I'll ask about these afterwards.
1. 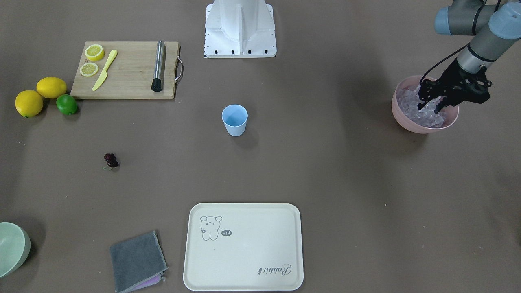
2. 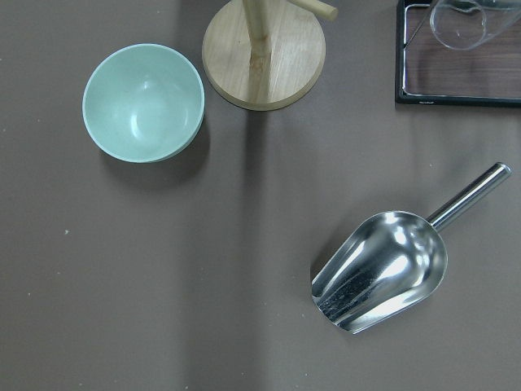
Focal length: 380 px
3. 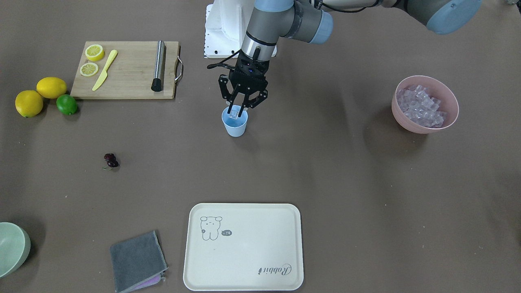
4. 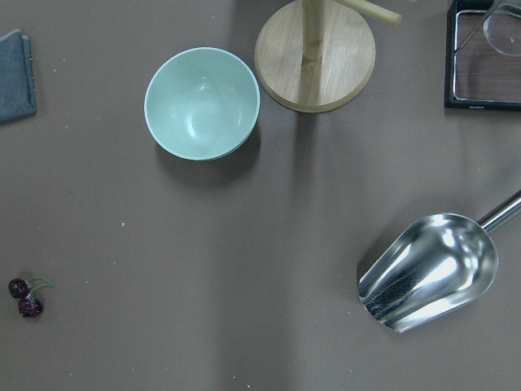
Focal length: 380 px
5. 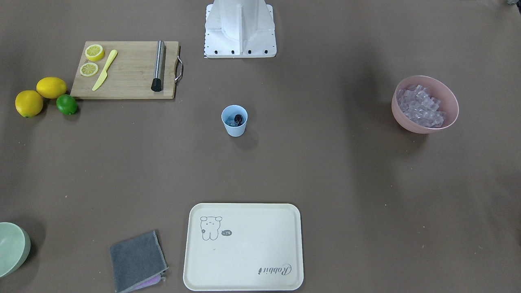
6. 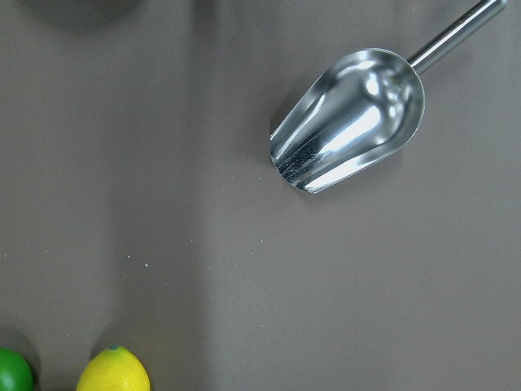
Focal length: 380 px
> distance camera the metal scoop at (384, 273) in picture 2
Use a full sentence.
The range from the camera to the metal scoop at (384, 273) in picture 2 is 40.3 cm.
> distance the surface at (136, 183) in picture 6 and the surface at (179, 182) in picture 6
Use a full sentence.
The actual distance between the surface at (136, 183) in picture 6 and the surface at (179, 182) in picture 6 is close to 4.3 cm.
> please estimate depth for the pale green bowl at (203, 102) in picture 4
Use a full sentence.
From the lens, the pale green bowl at (203, 102) in picture 4 is about 47.9 cm away.
